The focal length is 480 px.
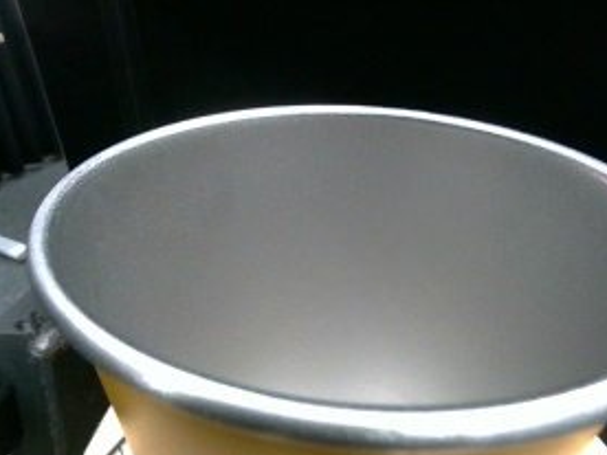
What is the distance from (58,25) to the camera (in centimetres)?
127.7

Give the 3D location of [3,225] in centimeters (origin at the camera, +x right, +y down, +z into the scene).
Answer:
(-123.3, -0.9, 190.4)

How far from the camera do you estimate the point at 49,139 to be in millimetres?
2410

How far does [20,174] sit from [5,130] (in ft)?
0.785

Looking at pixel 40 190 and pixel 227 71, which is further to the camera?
pixel 40 190

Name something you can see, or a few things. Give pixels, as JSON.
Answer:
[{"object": "cup", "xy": [370, 282]}]

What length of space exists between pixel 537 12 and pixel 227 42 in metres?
0.779

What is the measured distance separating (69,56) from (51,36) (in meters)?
0.066

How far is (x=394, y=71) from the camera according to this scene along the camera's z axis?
1124 mm

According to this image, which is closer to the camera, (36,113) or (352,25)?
(352,25)

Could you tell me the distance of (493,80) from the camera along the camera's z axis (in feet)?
3.373

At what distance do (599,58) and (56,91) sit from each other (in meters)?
1.329

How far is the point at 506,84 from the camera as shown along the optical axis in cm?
102.0

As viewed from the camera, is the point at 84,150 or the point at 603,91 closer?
the point at 603,91

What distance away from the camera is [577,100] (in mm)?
969

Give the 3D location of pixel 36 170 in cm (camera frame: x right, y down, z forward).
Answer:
(-135.9, -29.1, 236.5)

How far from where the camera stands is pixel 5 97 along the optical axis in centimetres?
219.2

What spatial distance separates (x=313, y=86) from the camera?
4.099ft
